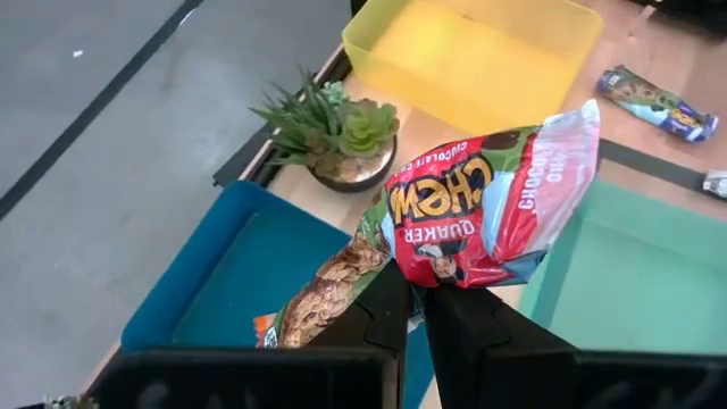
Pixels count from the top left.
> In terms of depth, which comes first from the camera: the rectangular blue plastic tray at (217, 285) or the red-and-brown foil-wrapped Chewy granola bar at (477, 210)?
red-and-brown foil-wrapped Chewy granola bar
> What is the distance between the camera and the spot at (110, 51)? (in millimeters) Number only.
1707
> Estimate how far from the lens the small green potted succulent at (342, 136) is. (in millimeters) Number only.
366
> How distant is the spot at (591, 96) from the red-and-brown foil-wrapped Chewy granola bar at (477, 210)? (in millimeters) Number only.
492
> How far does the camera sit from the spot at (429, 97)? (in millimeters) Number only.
428
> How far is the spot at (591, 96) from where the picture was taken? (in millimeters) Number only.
467
